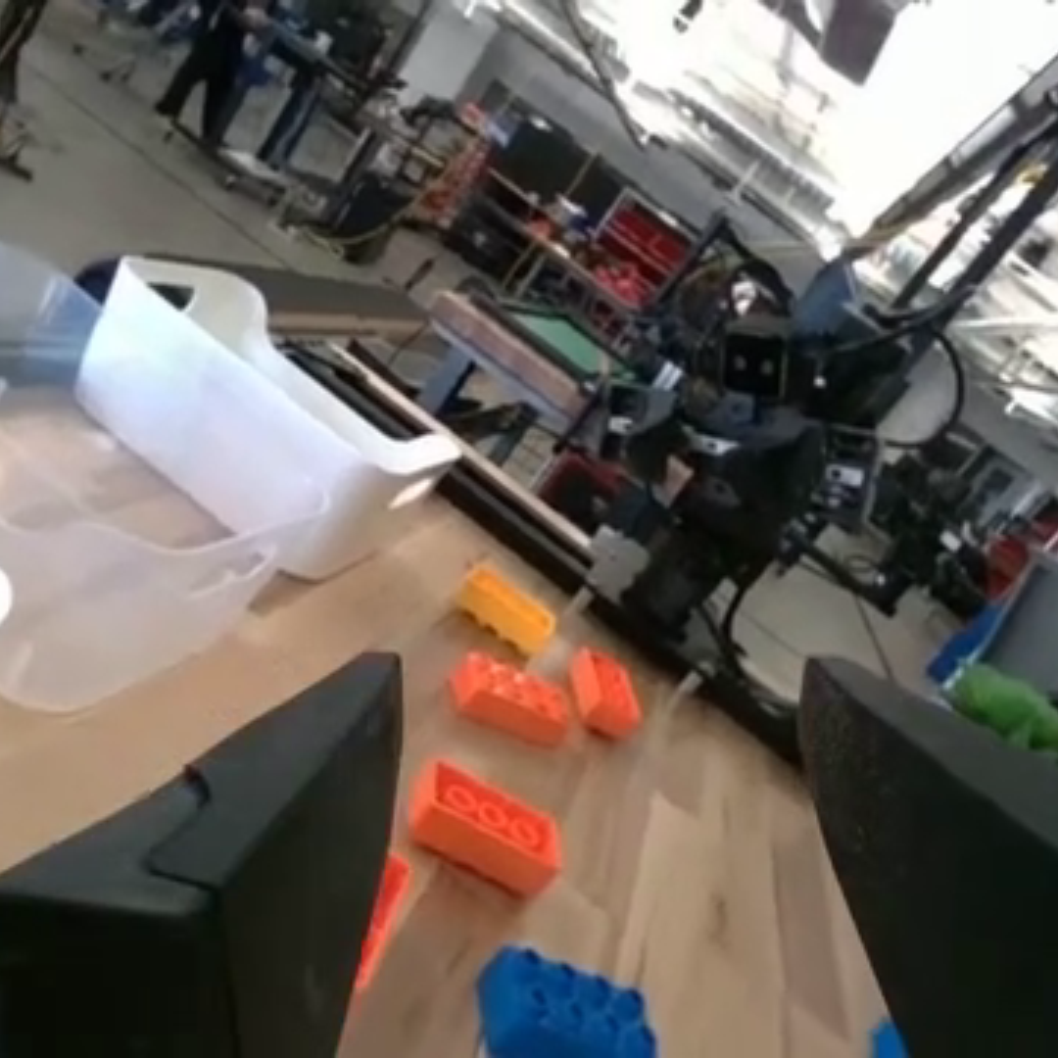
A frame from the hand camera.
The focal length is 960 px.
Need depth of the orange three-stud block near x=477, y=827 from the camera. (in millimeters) 383
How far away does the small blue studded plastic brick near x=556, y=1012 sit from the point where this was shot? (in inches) 12.7
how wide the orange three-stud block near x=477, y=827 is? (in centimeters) 3.4
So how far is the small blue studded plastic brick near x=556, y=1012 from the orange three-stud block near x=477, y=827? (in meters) 0.081
